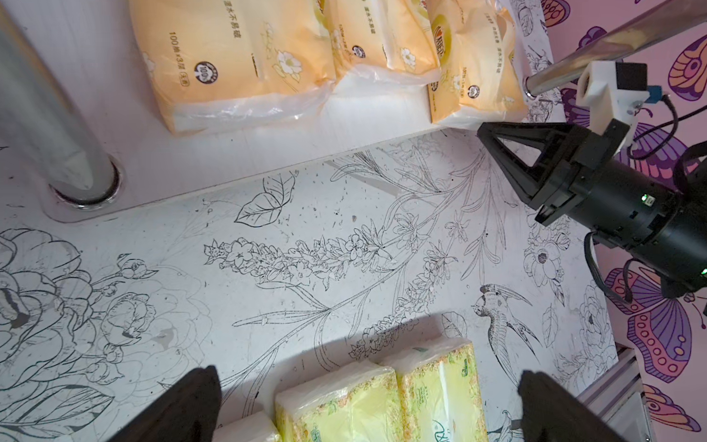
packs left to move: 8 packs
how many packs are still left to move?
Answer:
there are 8 packs left to move.
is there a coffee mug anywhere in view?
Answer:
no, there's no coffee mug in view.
what depth is the spot located at [350, 436] at
Answer:
255 millimeters
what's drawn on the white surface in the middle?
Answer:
it has black line drawings of flowers, leaves and a bird.
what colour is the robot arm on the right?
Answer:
mostly black
